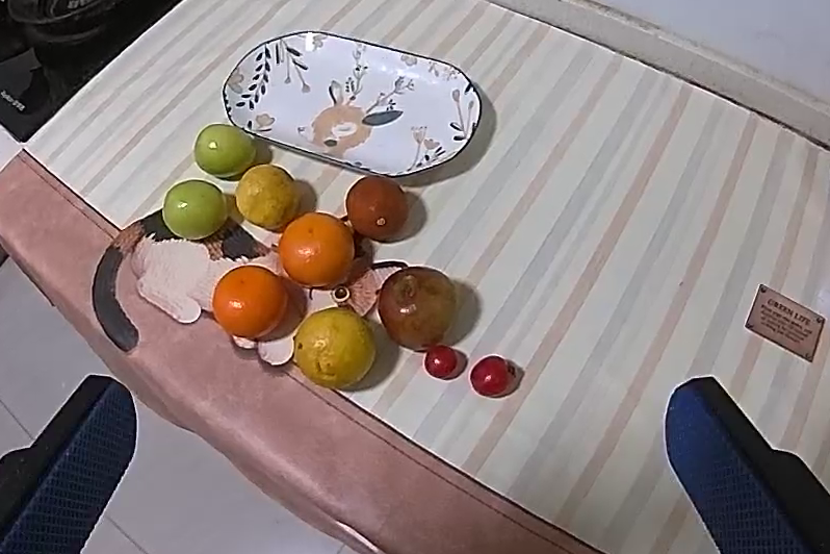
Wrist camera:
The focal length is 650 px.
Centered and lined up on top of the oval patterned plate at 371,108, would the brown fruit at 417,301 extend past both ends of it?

No.

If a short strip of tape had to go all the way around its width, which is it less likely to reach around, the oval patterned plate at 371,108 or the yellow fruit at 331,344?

The oval patterned plate.

